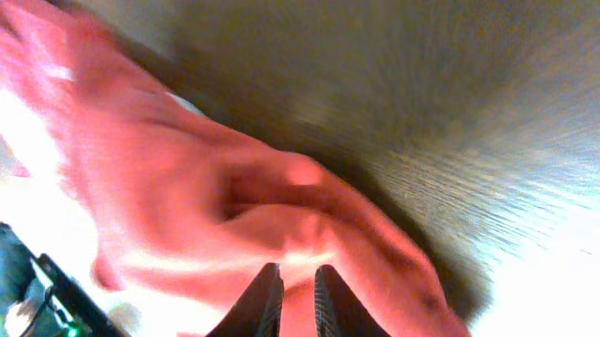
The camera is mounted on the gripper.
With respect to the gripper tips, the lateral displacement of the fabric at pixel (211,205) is 3.5 cm to the left.
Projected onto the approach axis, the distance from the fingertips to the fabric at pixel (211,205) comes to 3.4 cm.
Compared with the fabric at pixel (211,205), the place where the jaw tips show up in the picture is lower.
